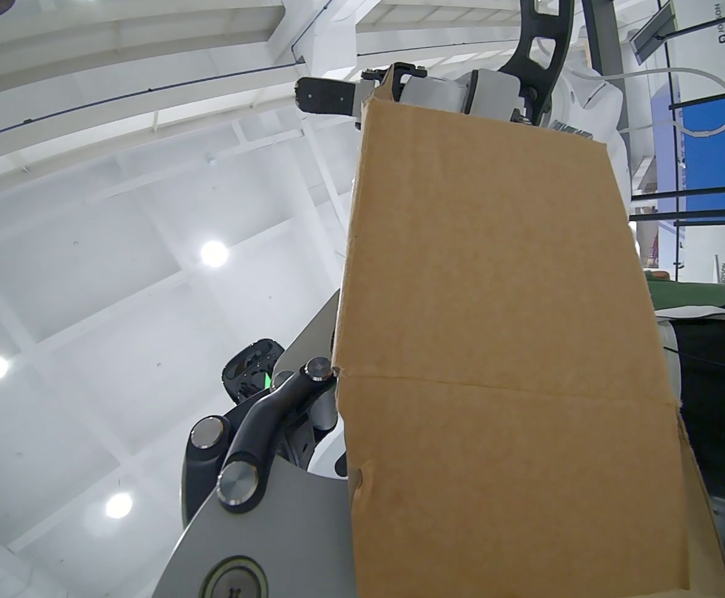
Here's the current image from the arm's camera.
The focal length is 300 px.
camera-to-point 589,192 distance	0.08 m
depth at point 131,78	2.35 m
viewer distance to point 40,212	2.39 m
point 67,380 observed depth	2.72 m
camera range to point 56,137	2.05 m
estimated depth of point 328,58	2.68 m
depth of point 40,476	2.71 m
